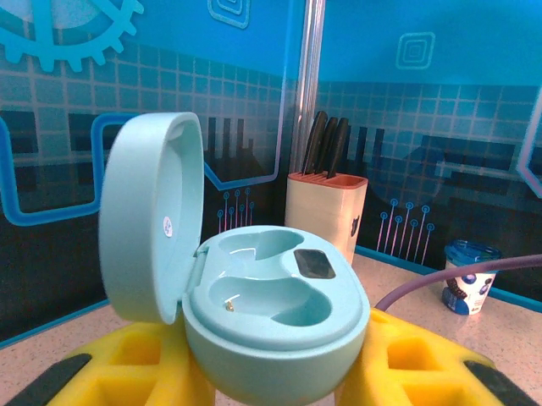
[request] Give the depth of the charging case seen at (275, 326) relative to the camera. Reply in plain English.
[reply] The depth of the charging case seen at (275, 326) is 2.2 inches.
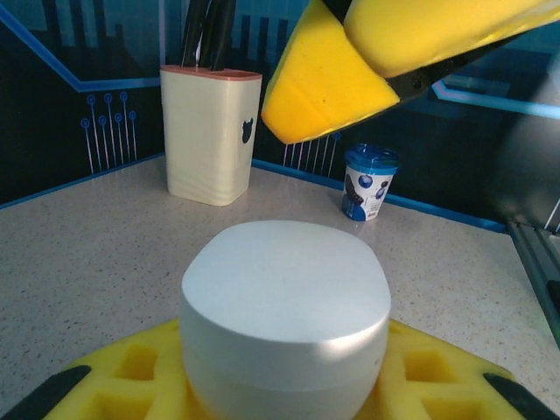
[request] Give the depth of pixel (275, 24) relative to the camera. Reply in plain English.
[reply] The depth of pixel (275, 24) is 27.5 inches.
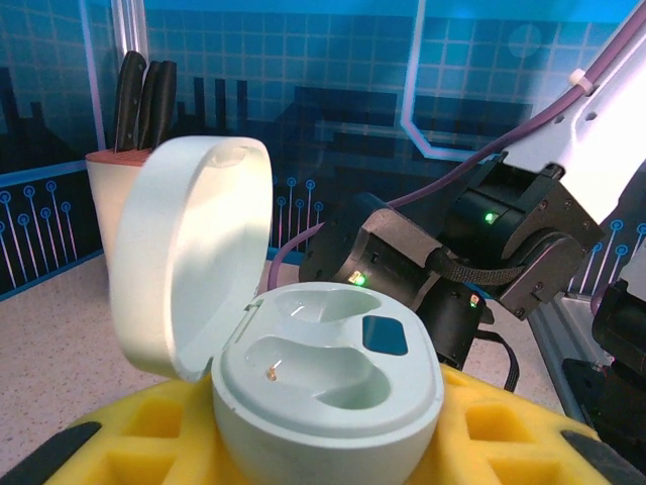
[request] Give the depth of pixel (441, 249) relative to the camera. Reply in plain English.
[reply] The depth of pixel (441, 249) is 8.8 inches.
